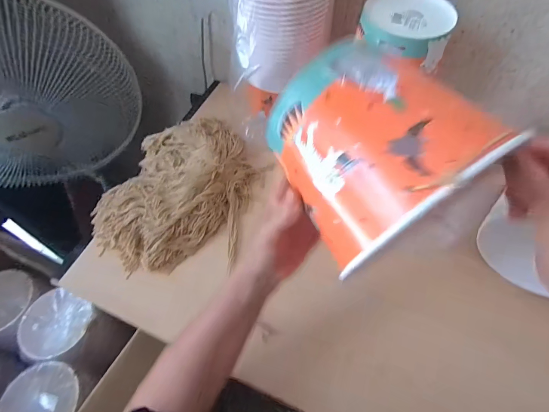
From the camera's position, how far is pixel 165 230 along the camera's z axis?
0.531 metres

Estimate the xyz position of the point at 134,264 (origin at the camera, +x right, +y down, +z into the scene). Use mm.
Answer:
(-246, 103, 544)

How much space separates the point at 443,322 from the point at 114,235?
0.567 m

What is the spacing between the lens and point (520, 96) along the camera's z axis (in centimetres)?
58.3

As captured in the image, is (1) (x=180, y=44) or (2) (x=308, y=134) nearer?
(2) (x=308, y=134)

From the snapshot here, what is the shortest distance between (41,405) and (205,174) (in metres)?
0.590

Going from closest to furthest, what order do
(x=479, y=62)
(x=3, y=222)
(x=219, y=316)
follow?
(x=219, y=316)
(x=479, y=62)
(x=3, y=222)

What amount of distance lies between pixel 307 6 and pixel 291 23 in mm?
32

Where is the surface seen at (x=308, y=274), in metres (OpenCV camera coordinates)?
(0.060, 0.122, 0.552)

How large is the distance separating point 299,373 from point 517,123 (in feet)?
2.075

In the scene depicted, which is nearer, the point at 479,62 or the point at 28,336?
the point at 479,62

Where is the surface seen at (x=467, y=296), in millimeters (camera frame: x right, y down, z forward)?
(290, 136, 464)

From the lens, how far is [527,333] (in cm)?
40.1

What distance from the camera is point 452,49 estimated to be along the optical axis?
560 millimetres

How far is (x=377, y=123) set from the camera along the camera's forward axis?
0.197 m

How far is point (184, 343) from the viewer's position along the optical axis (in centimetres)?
35.1

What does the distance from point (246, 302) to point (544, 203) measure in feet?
0.907

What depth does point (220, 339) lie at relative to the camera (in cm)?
34.6

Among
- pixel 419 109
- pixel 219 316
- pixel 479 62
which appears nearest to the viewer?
pixel 419 109

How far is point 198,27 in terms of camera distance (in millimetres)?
708

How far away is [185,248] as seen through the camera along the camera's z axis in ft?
1.787

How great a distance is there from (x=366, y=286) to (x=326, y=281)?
7.0 centimetres

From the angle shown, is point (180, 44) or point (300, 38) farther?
point (180, 44)
